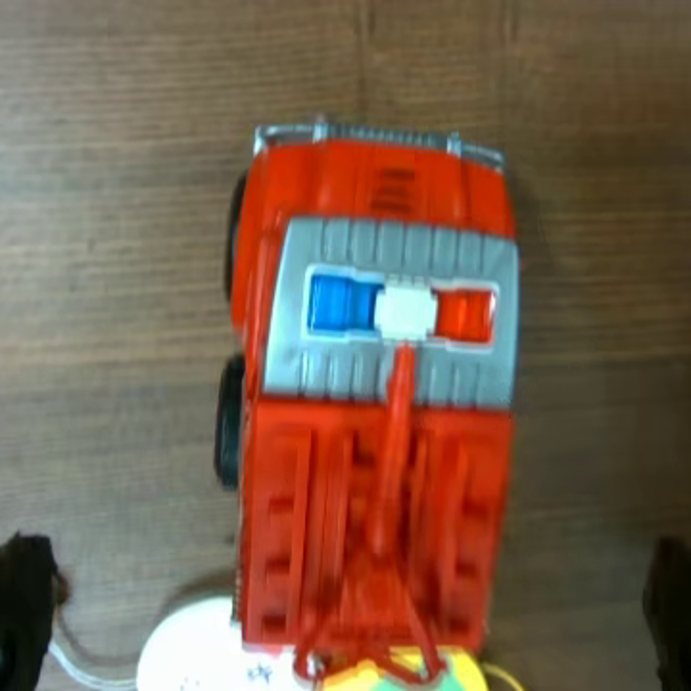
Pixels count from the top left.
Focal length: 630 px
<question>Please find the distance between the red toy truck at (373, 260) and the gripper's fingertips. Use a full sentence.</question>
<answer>Distance from the claw tips to the red toy truck at (373, 260) is estimated at 47 mm.</answer>
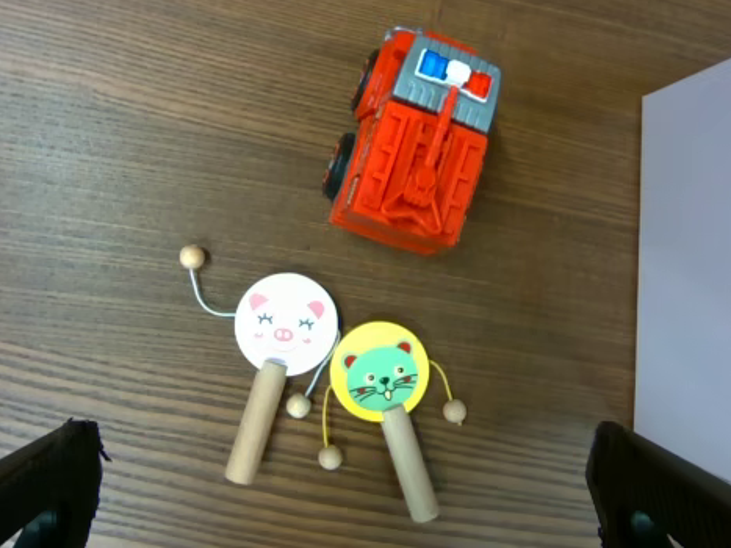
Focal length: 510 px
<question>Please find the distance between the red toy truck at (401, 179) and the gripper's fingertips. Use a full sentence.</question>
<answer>Distance from the claw tips to the red toy truck at (401, 179) is estimated at 124 mm.</answer>
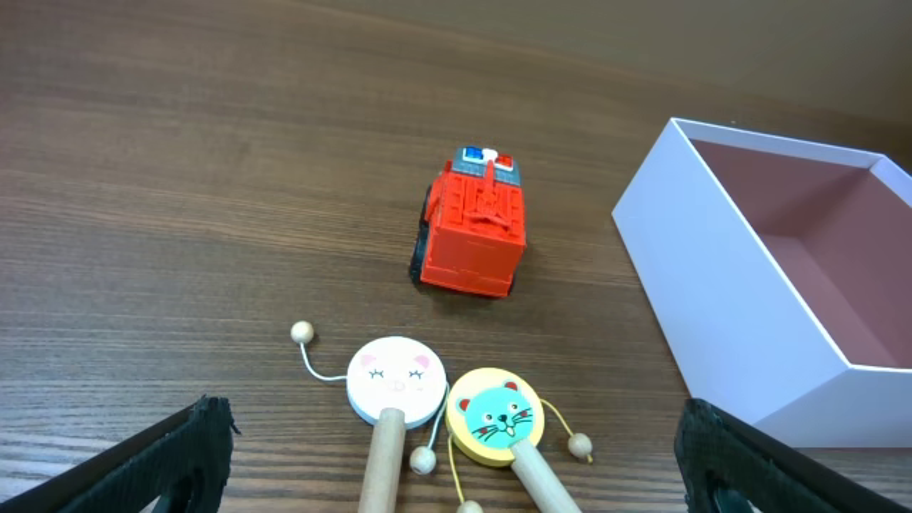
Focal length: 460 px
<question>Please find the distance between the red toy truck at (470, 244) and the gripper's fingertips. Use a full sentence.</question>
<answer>Distance from the claw tips to the red toy truck at (470, 244) is estimated at 147 mm.</answer>
